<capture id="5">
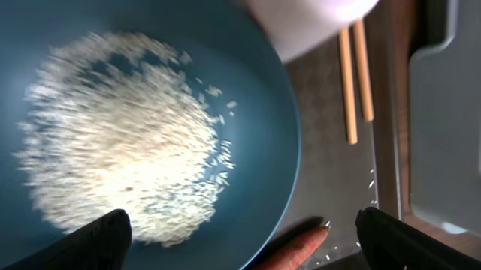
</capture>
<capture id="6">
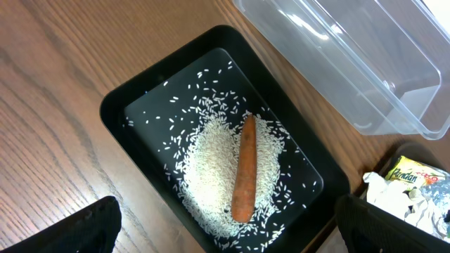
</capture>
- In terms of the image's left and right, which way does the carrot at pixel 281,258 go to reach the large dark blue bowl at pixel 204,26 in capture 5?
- Left
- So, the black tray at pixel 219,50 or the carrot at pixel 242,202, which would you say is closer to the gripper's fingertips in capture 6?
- The carrot
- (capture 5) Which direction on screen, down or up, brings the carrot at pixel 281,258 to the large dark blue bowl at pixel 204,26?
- Up
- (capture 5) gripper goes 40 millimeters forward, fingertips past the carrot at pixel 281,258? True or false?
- False
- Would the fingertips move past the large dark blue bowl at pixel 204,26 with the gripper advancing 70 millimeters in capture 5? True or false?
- False
